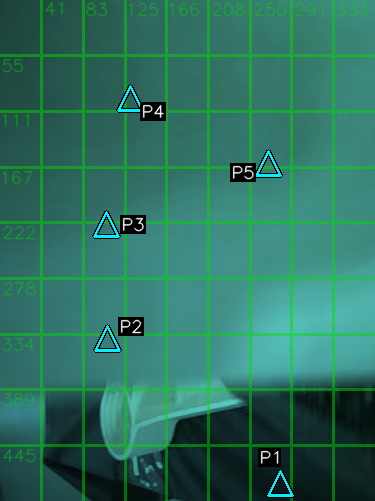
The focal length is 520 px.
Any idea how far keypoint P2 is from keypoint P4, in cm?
3.9 cm
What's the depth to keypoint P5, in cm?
7.2 cm
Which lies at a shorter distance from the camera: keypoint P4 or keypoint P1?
Keypoint P4
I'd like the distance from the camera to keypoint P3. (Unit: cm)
7.9 cm
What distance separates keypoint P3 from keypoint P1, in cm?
22.7 cm
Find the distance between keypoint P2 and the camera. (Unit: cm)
8.5 cm
